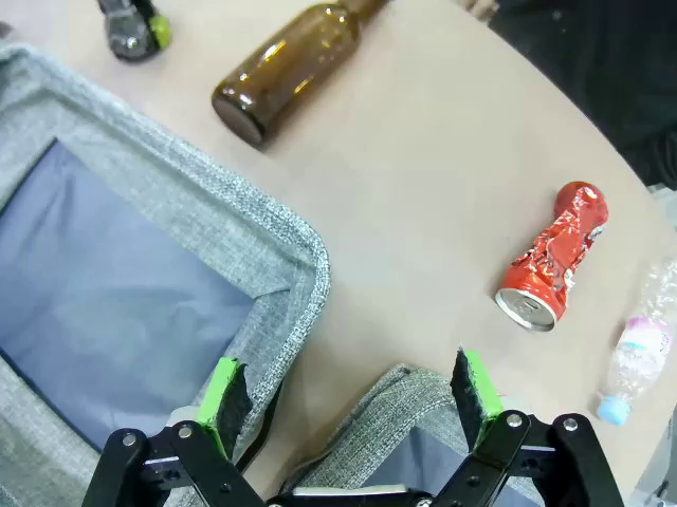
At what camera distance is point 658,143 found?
39.0 cm

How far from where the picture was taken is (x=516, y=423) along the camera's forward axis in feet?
0.290

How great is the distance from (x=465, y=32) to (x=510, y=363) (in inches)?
12.15

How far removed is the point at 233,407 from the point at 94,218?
205 mm

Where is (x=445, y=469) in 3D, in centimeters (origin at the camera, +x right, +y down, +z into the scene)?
(8.0, 15.6, 25.0)

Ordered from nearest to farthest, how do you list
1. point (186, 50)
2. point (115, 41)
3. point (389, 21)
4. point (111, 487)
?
point (111, 487)
point (115, 41)
point (186, 50)
point (389, 21)

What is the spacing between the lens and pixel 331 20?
243 mm

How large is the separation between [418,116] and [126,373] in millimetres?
294

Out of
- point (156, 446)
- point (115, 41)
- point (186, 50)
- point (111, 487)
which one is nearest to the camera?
point (111, 487)

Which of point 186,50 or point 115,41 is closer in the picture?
point 115,41

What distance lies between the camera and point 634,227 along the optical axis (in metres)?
0.318

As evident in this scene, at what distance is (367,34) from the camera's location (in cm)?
29.7

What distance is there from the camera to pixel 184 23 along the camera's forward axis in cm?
27.4

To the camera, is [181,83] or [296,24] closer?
[296,24]

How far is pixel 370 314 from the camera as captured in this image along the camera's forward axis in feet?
0.874

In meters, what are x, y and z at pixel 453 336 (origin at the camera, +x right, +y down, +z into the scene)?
(0.085, 0.056, 0.273)

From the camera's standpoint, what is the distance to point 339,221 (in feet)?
0.891

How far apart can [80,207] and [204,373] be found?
0.153 meters

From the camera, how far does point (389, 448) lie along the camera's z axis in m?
0.242

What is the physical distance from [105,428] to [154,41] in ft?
0.985

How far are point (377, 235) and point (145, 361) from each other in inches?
7.32

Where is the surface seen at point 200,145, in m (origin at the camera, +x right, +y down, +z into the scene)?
(-0.103, -0.086, 0.264)

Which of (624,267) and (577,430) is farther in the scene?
(624,267)
